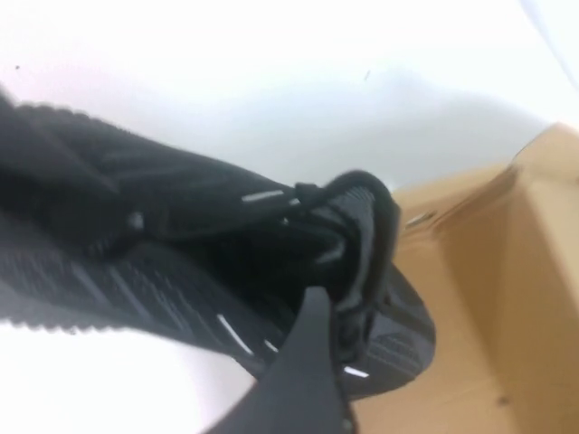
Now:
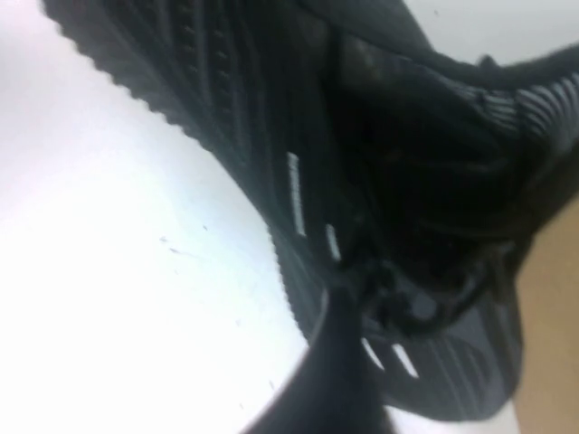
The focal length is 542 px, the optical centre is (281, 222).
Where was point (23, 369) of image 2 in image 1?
out of view
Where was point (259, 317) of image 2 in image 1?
out of view
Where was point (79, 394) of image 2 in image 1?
out of view
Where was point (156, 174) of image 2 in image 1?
out of view
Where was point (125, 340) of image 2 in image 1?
out of view
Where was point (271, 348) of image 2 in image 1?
out of view
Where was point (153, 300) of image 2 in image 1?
out of view
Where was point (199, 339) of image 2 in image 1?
out of view
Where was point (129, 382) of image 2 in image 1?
out of view
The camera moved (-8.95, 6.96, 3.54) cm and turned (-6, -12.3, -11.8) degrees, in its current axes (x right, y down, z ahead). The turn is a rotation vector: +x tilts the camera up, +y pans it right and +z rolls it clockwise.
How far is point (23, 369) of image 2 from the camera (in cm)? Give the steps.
Match in image 1: out of view, so can't triangulate
Depth ≈ 36.8 cm
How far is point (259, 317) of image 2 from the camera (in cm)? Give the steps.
Match in image 1: out of view, so can't triangulate
Depth ≈ 37.8 cm
